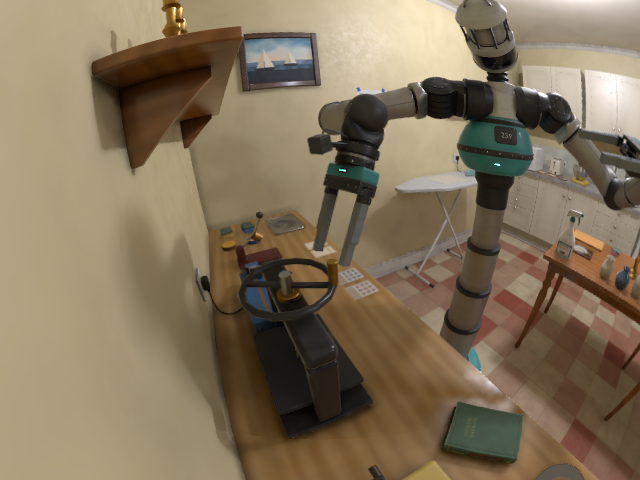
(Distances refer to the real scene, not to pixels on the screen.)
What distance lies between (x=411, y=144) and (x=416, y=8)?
4.172ft

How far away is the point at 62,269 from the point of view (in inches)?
4.86

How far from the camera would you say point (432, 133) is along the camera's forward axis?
6.344 feet

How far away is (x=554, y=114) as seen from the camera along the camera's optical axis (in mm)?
400

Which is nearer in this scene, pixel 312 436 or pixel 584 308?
pixel 312 436

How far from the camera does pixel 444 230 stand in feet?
8.076

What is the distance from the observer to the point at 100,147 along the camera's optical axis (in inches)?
8.45

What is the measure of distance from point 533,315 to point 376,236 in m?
1.375

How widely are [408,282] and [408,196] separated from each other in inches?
29.79

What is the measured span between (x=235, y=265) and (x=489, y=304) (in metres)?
1.925

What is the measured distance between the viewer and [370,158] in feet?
1.176

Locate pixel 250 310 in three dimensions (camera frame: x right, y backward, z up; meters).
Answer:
(-0.112, -0.390, -0.114)

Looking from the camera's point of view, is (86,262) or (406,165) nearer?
(86,262)

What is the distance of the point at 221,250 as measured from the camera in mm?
1247

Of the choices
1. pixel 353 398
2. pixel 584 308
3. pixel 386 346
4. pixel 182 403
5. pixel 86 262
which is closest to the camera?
pixel 86 262

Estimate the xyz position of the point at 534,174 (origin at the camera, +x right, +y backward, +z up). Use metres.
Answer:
(2.438, -2.096, 0.745)

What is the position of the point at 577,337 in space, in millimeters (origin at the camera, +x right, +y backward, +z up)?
(2004, -1135, -759)

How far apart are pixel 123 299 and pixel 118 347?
2.53 inches

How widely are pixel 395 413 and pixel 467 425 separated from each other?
0.537 ft

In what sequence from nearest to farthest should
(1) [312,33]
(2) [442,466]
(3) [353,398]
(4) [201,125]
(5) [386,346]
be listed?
(2) [442,466], (3) [353,398], (5) [386,346], (4) [201,125], (1) [312,33]

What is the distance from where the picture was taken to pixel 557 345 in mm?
1161

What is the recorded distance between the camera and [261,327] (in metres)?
0.695

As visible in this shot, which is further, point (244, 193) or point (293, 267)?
point (244, 193)
